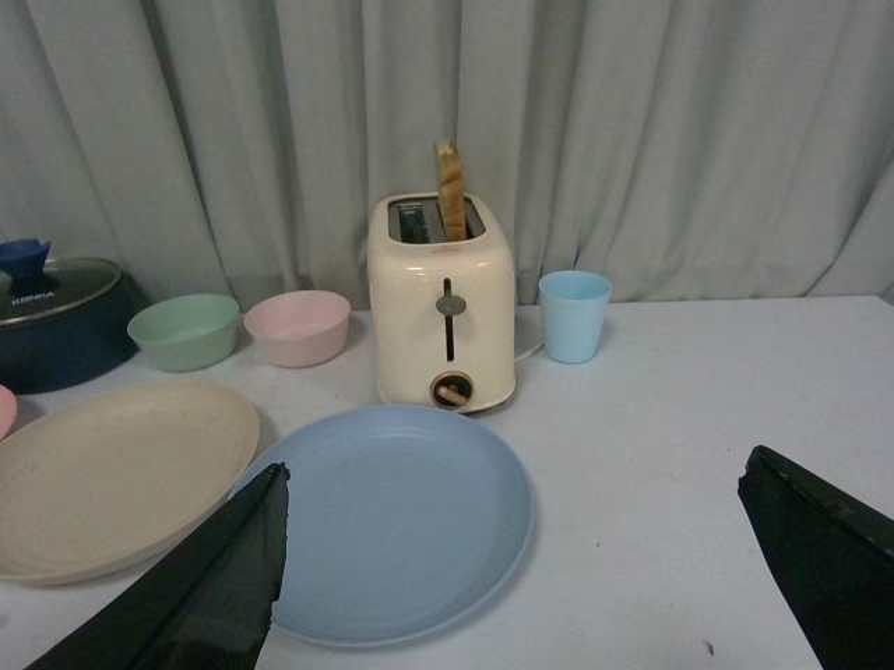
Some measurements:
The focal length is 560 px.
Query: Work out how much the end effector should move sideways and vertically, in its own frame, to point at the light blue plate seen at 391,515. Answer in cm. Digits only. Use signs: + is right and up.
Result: (-5.2, -26.2)
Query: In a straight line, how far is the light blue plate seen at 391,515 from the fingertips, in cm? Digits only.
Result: 35.1
